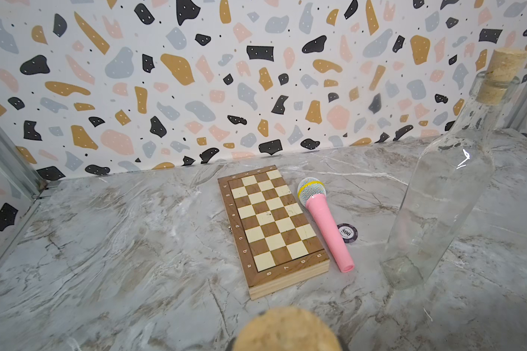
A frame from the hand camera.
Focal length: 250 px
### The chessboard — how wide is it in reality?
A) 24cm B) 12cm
B) 12cm

